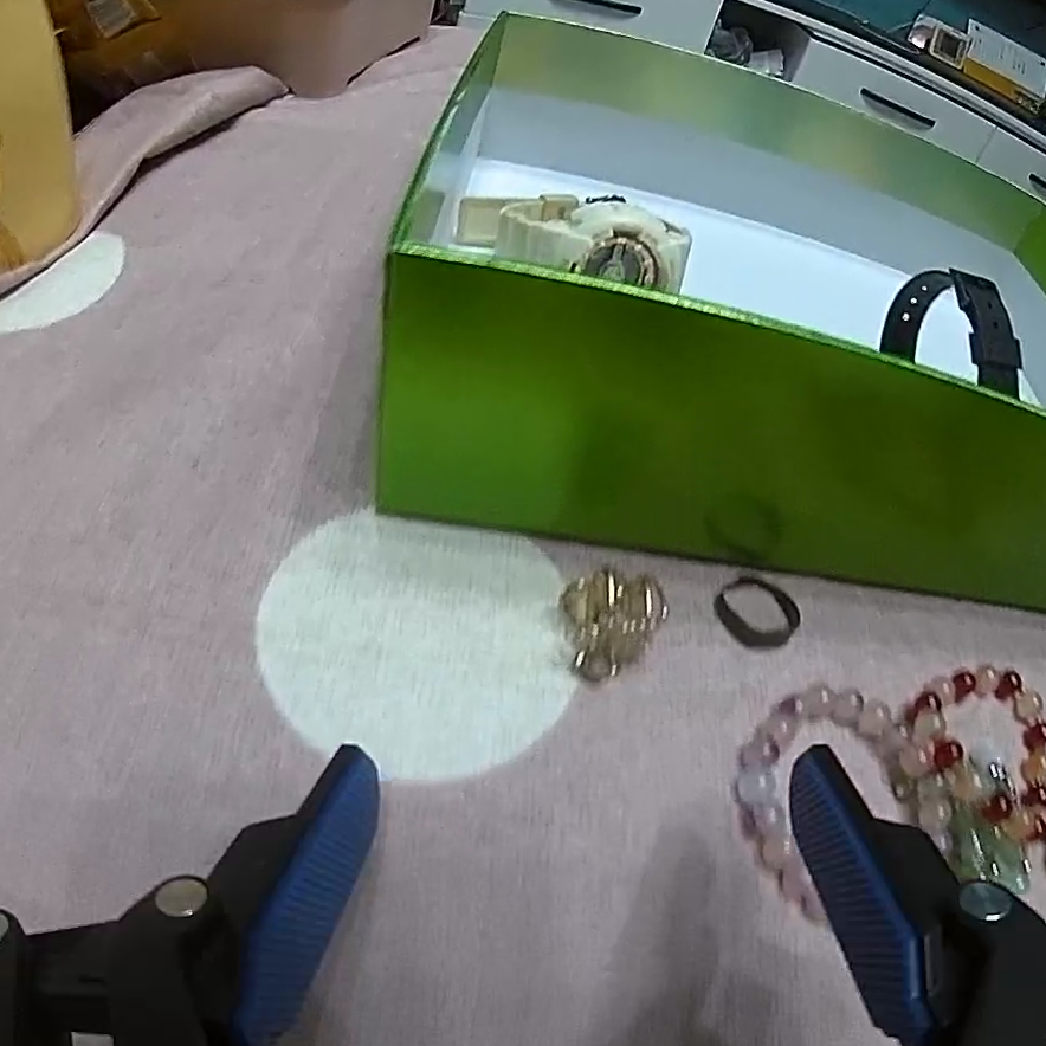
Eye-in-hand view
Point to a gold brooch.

(x=609, y=614)

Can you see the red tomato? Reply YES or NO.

NO.

